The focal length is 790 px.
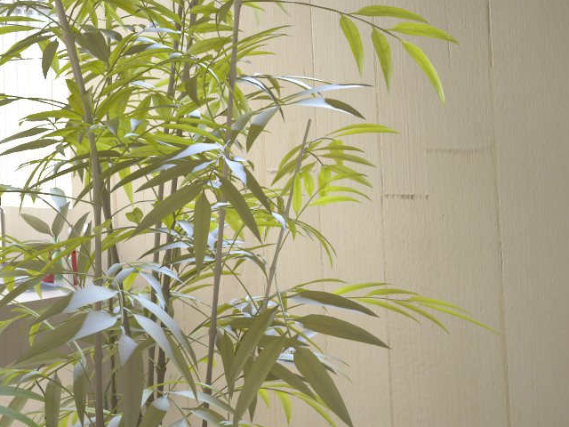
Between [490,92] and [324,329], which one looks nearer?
[324,329]

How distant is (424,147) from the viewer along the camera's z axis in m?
1.38

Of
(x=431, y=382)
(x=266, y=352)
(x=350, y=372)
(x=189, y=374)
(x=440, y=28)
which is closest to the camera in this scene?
(x=189, y=374)

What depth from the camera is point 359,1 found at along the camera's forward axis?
58.1 inches

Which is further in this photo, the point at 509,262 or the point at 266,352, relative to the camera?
the point at 509,262

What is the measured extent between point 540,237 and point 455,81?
0.30m

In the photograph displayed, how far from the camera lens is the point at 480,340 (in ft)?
4.34

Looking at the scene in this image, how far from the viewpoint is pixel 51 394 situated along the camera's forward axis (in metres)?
1.02

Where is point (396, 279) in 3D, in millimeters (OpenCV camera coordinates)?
(208, 122, 1463)

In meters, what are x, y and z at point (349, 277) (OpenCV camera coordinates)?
(0.13, 0.13, 1.56)

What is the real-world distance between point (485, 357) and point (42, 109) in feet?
6.24

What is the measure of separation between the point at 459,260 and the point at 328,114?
42 cm

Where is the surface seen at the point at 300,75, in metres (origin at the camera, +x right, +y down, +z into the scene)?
(0.03, -0.29, 1.63)

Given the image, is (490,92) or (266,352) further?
(490,92)

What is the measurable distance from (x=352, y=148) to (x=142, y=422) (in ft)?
1.59

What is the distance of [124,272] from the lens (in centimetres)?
102

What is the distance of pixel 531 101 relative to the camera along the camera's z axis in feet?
3.94

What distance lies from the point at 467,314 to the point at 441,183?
0.74 feet

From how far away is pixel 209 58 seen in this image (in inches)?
34.4

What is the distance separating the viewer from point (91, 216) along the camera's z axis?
2.45 metres

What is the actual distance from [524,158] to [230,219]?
48 centimetres

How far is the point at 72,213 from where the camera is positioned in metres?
2.56

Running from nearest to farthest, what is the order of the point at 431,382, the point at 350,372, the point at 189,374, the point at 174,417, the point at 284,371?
the point at 189,374
the point at 284,371
the point at 431,382
the point at 350,372
the point at 174,417
